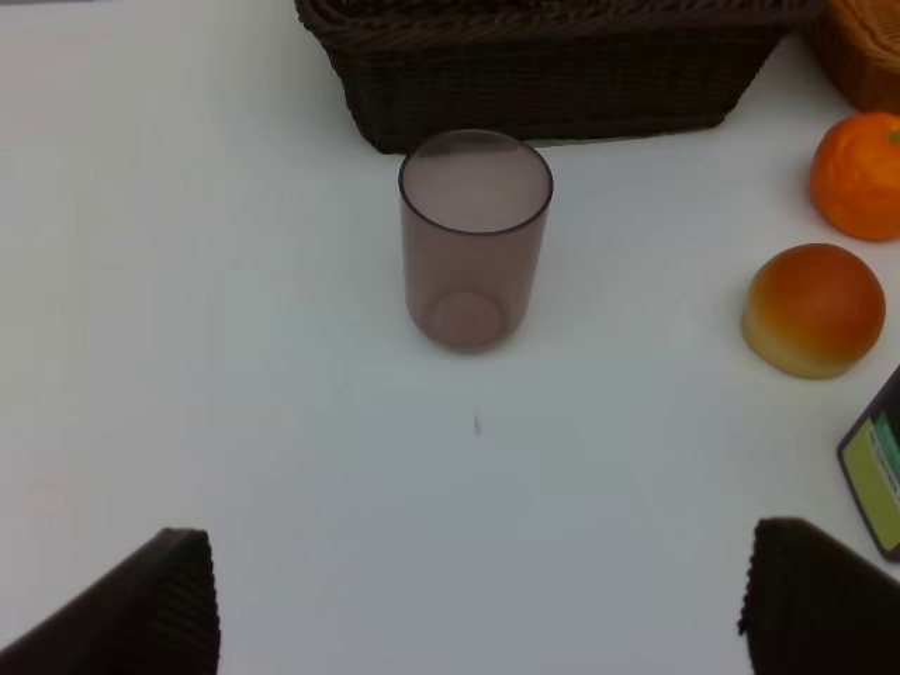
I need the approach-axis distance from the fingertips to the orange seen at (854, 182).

around 36.6 centimetres

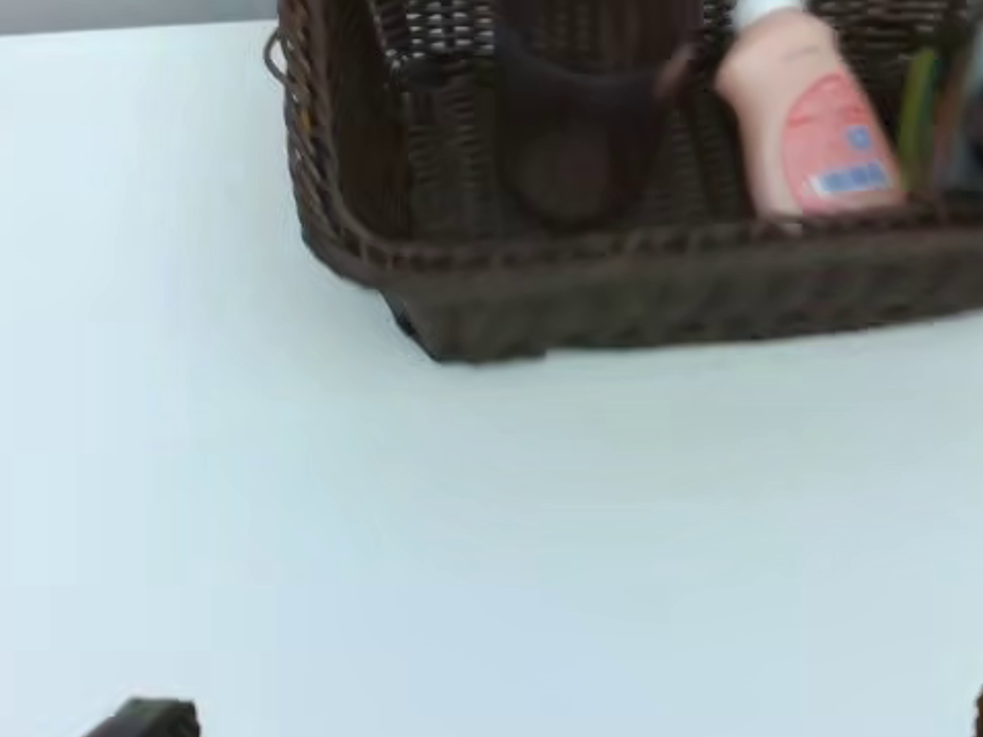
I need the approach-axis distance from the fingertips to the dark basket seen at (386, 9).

around 43.4 centimetres

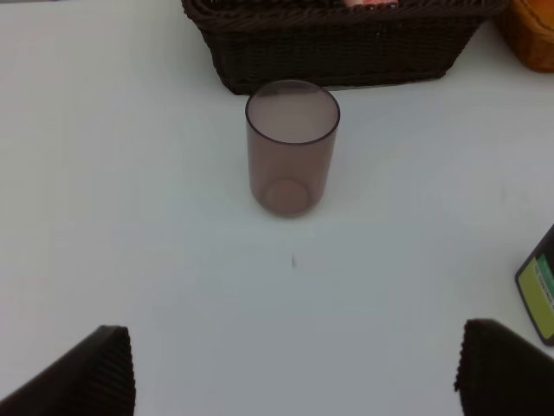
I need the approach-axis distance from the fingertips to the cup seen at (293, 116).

around 29.4 centimetres

